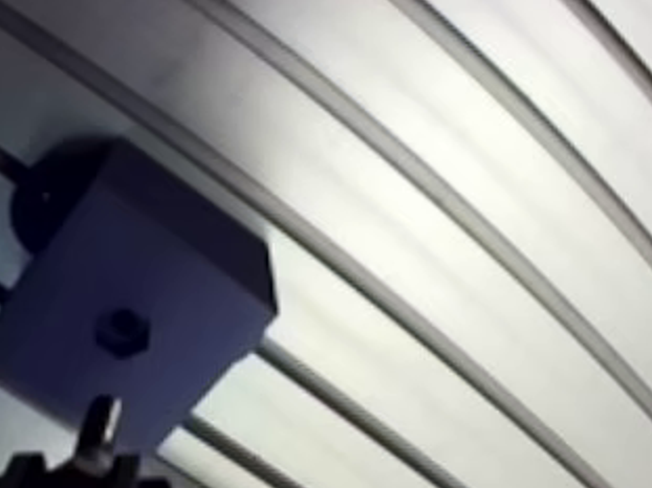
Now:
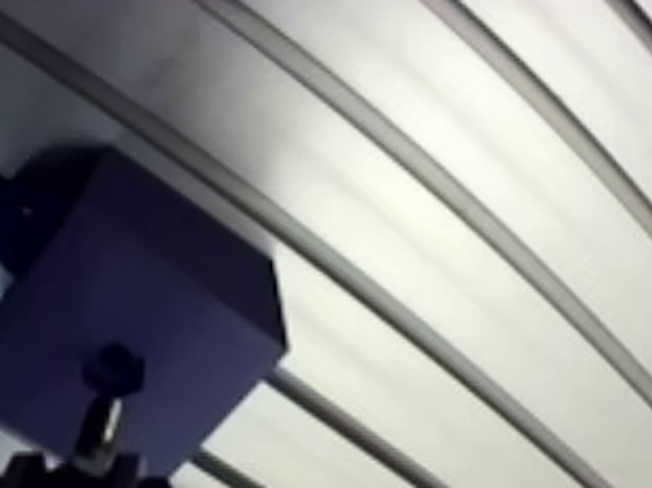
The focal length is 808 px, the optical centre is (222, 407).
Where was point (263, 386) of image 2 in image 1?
[252, 356]
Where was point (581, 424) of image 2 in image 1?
[555, 401]
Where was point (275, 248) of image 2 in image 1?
[269, 231]
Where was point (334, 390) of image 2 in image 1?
[323, 365]
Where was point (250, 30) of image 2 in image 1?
[248, 35]
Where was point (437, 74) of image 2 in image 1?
[415, 75]
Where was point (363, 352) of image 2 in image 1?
[350, 330]
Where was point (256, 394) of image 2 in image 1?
[246, 363]
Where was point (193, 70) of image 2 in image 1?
[197, 71]
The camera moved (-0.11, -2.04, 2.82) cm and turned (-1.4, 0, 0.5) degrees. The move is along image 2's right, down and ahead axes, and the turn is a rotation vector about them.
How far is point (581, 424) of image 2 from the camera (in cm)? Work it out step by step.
In image 1: (555, 401)
Lens distortion: too large to triangulate
Depth by eye ≈ 33.2 cm
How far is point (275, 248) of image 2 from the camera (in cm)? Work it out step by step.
In image 1: (269, 231)
Lens distortion: small
With the camera's turn undone = (269, 231) rotated by (1.4, 0, -0.5) degrees = (268, 210)
Parallax in y = 210 - 248 = -38 px
Pixels from centre = 210 - 407 = -197 px
Depth = (focal length × move down - pixels from centre × move ahead) / parallax = (808 × (-2.04) - (-197) × 2.82) / (-38) = (-1648.32 - (-555.54)) / (-38) = -1092.78 / (-38) = 28.8 cm
